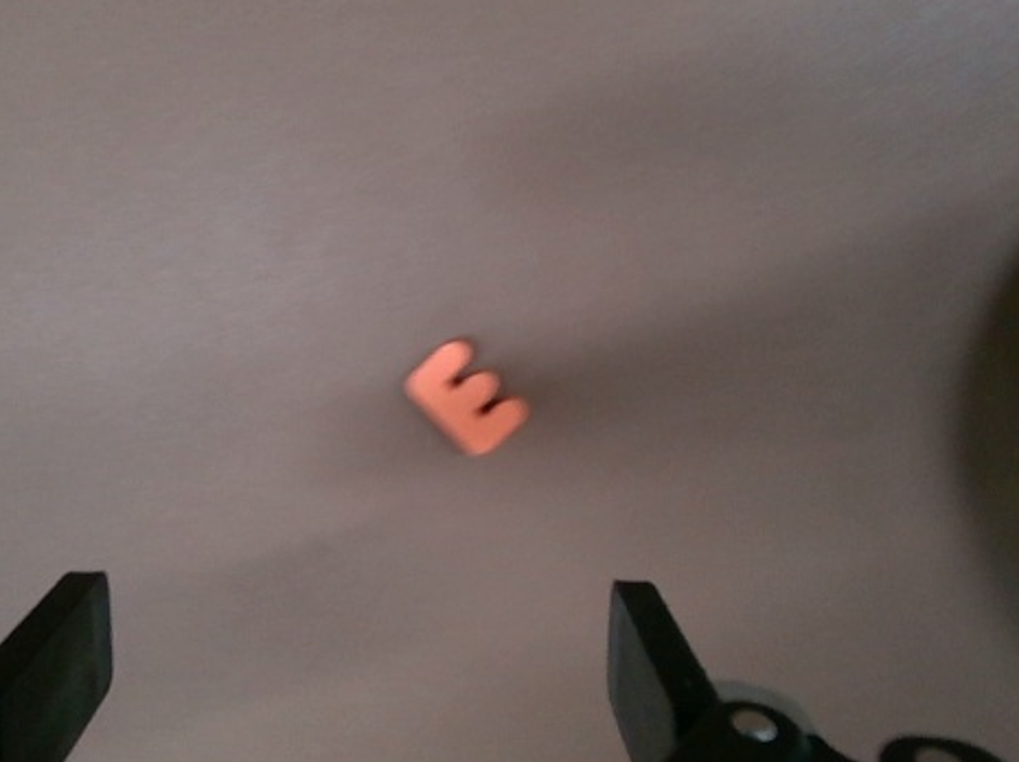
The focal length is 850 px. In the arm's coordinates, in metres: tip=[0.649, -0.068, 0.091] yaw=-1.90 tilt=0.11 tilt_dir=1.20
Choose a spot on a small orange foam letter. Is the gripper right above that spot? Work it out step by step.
Small orange foam letter: at (463, 406)
Going straight down, the gripper lands at: (416, 477)
Gap right in the picture: about 0.015 m
Gap up in the picture: about 0.024 m
Picture right, in the arm's axes = (cos(yaw), sin(yaw)) = (cos(-1.90), sin(-1.90)) = (-0.323, -0.946)
Picture up, in the arm's axes = (-sin(yaw), cos(yaw)) = (0.946, -0.323)
Move = gap right * picture right + gap up * picture up = 0.015 * (-0.323, -0.946) + 0.024 * (0.946, -0.323) = (0.018, -0.022) m
Goal = tip + move = (0.649, -0.068) + (0.018, -0.022) = (0.667, -0.090) m
Length of the move = sqrt(0.018^2 + (-0.022)^2) = 0.028 m
Lined up (within 0.02 m)? 0.028 >= 0.02, so no
